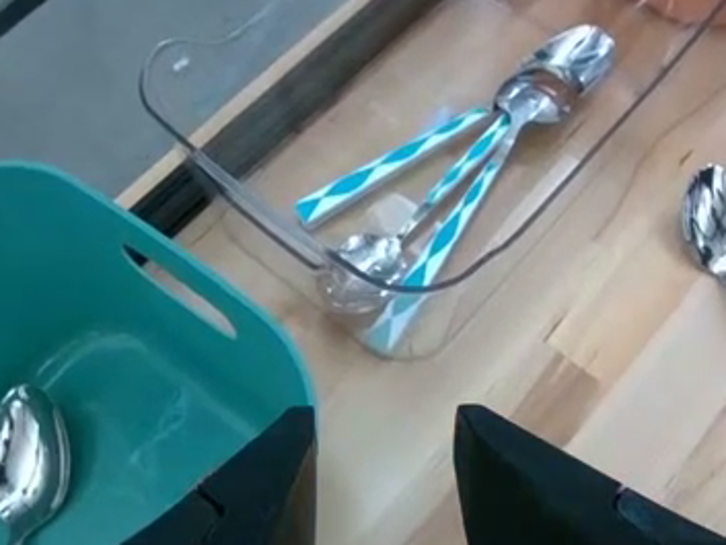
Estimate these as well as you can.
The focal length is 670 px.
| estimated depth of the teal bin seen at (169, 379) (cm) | 33.0 |
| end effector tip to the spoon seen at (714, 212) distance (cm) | 29.5 |
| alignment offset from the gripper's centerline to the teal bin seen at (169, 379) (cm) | left: 8.8, then down: 8.4 |
